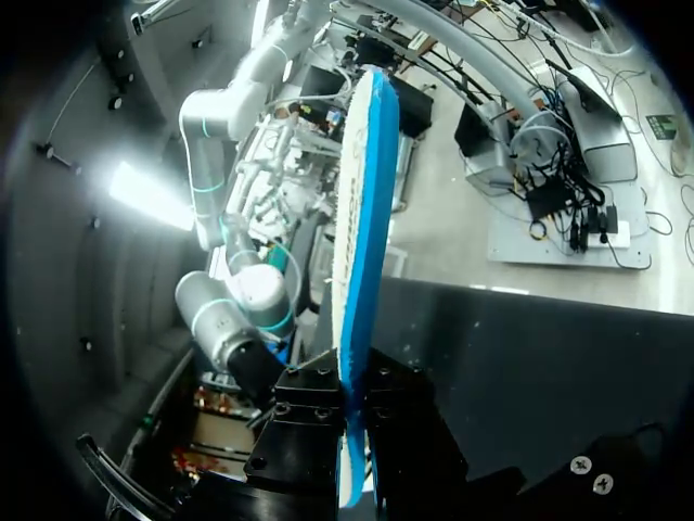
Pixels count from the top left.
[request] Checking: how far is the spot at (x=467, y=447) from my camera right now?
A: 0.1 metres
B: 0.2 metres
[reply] B
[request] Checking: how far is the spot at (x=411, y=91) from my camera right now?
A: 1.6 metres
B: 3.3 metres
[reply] A
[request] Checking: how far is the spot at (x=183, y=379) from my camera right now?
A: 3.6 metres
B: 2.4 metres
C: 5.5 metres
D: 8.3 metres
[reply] A
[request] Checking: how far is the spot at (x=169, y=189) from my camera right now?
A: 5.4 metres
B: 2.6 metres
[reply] B
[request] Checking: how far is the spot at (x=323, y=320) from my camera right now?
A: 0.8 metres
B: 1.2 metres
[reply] A
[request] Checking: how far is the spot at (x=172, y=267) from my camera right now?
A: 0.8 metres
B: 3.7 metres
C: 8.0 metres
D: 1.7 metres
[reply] B
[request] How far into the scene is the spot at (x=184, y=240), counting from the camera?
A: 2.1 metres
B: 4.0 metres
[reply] B
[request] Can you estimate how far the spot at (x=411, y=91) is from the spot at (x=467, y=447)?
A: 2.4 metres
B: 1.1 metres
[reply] A
